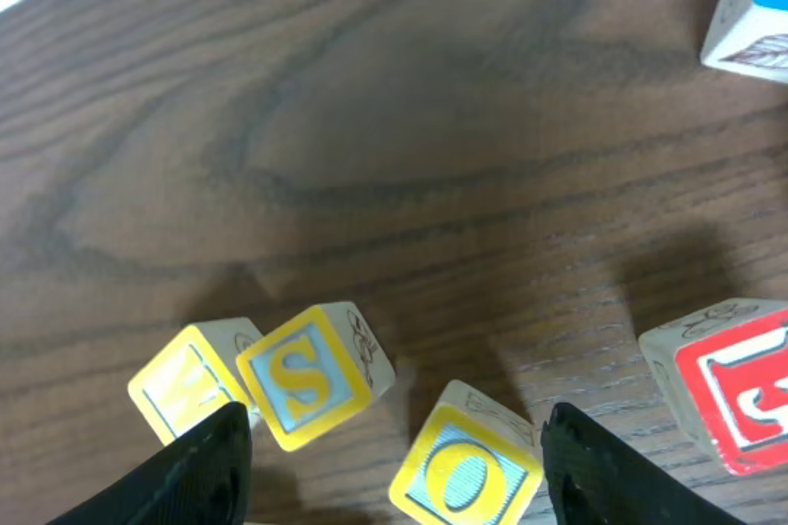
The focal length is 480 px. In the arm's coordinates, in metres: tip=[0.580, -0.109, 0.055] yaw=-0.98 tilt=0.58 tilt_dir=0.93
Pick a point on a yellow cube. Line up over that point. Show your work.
Yellow cube: at (183, 385)
Where the gripper would land: (428, 385)
Error right in the picture ≈ -0.066 m
Error up in the picture ≈ 0.002 m
Picture right, in the arm's axes = (cos(yaw), sin(yaw)) = (cos(-0.98), sin(-0.98)) = (0.557, -0.830)
Picture up, in the arm's axes = (-sin(yaw), cos(yaw)) = (0.830, 0.557)
Move = error right × picture right + error up × picture up = -0.066 × (0.557, -0.830) + 0.002 × (0.830, 0.557) = (-0.035, 0.056) m
Target = tip + move = (0.580, -0.109) + (-0.035, 0.056) = (0.545, -0.053) m
Length of the move = √((-0.035)² + 0.056²) = 0.066 m
Already lined up (within 0.02 m)? 0.066 ≥ 0.02, so no
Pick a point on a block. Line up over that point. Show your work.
Block: at (469, 476)
Where the gripper would land: (428, 385)
Error right in the picture ≈ 0.014 m
Error up in the picture ≈ -0.017 m
Picture right, in the arm's axes = (cos(yaw), sin(yaw)) = (cos(-0.98), sin(-0.98)) = (0.557, -0.830)
Picture up, in the arm's axes = (-sin(yaw), cos(yaw)) = (0.830, 0.557)
Move = error right × picture right + error up × picture up = 0.014 × (0.557, -0.830) + (-0.017) × (0.830, 0.557) = (-0.006, -0.021) m
Target = tip + move = (0.580, -0.109) + (-0.006, -0.021) = (0.574, -0.130) m
Length of the move = √((-0.006)² + (-0.021)²) = 0.022 m
Already lined up (within 0.02 m)? 0.022 ≥ 0.02, so no
